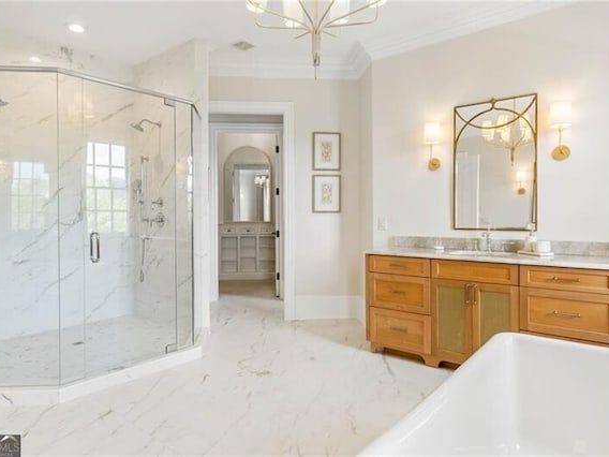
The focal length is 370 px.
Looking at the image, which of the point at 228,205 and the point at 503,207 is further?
the point at 228,205

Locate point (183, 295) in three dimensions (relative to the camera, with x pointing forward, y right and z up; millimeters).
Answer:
(3441, -1144, -634)

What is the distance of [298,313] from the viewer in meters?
4.17

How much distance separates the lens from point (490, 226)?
10.1 feet

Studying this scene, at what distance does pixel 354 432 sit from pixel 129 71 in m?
4.31

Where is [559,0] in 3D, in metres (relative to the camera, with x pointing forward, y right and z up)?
(2.72, 1.86, 1.67)

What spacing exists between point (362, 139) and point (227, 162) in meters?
3.32

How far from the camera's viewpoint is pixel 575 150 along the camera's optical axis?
2704mm

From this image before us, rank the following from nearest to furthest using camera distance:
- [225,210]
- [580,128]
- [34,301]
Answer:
[580,128]
[34,301]
[225,210]

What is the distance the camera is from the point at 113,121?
3.62m

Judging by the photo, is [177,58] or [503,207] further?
[177,58]

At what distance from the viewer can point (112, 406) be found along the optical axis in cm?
223

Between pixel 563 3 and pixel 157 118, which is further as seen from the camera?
pixel 157 118

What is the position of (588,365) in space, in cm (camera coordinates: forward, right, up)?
(148, 113, -55)

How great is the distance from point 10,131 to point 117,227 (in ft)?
4.01

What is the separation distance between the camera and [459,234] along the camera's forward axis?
10.6 ft

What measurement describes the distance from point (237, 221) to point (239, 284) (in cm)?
119

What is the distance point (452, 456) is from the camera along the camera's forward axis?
1.17 meters

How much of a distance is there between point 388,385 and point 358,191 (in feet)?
7.21

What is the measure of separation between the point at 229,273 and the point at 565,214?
207 inches

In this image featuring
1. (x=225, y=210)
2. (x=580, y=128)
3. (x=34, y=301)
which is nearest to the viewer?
(x=580, y=128)

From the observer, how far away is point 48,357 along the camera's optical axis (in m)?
2.82

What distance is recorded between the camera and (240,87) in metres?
4.05
